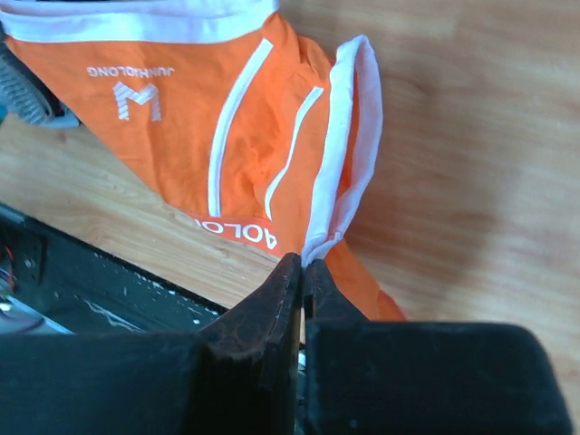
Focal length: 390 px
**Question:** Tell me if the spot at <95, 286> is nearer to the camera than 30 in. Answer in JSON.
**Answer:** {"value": true}

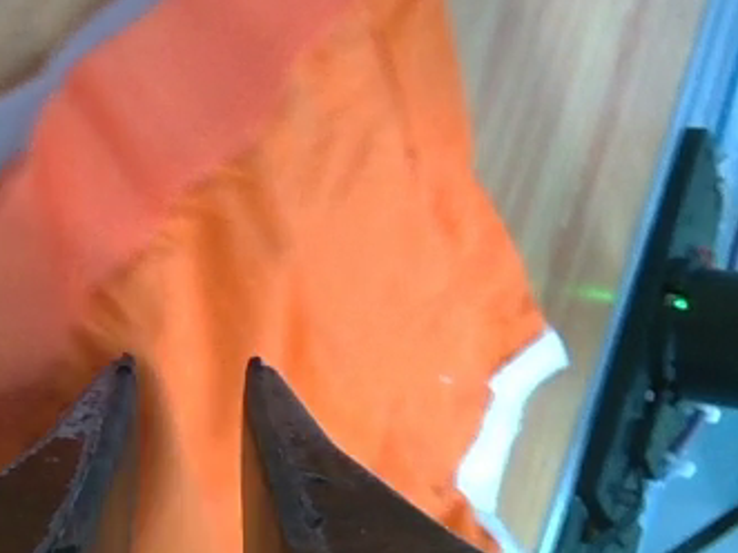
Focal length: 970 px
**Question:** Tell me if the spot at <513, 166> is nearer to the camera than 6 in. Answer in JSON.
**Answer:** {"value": false}

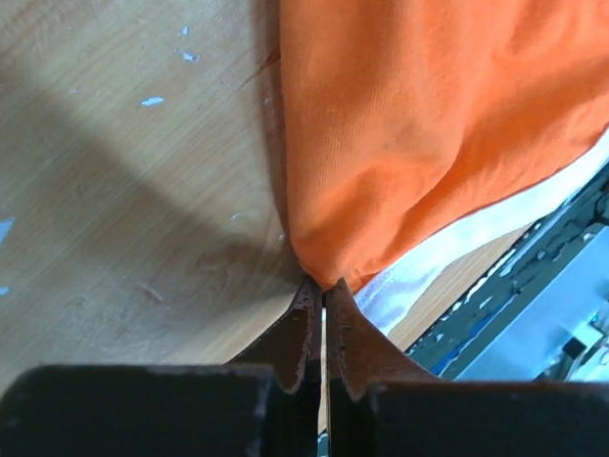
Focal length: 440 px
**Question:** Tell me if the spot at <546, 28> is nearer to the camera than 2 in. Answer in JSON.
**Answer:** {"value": false}

